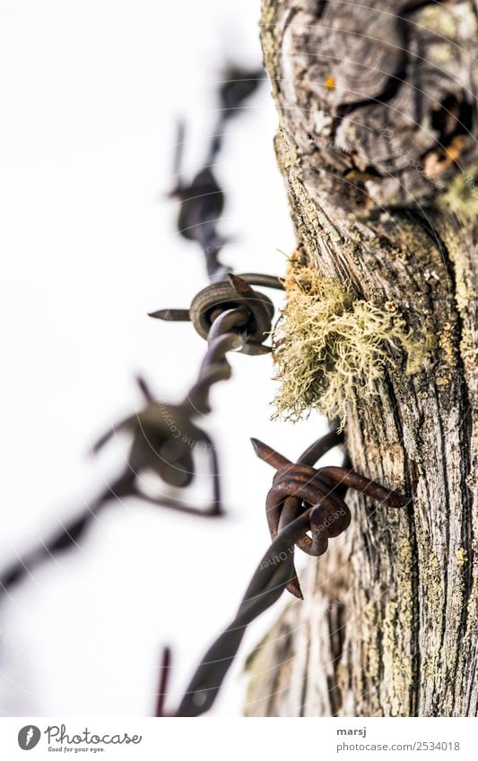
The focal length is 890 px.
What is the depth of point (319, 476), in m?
0.212
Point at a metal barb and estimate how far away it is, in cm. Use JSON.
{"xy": [315, 496], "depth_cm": 20.7}
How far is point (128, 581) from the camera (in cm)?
26.4
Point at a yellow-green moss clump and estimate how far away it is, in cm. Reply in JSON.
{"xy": [334, 346], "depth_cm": 20.4}
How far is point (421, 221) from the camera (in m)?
0.178
